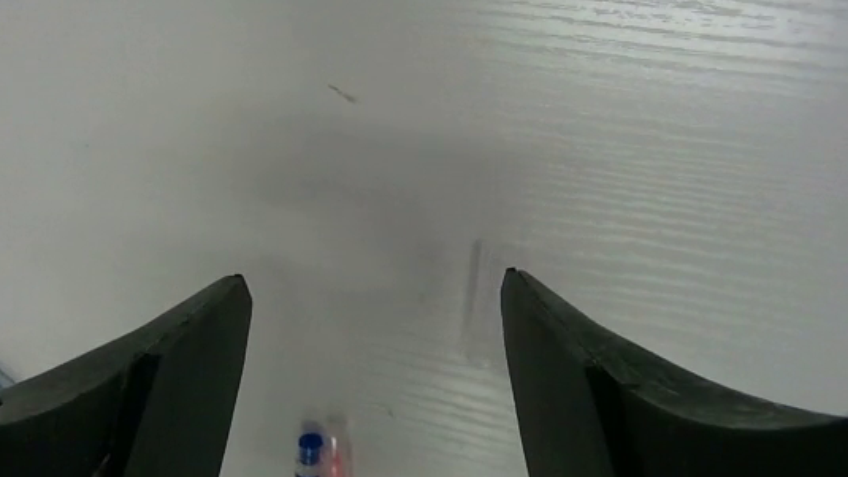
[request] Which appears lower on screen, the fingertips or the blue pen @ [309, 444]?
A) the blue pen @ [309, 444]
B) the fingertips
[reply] A
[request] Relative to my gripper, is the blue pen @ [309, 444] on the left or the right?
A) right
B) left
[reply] B
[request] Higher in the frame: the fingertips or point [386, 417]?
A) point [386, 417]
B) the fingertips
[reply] B
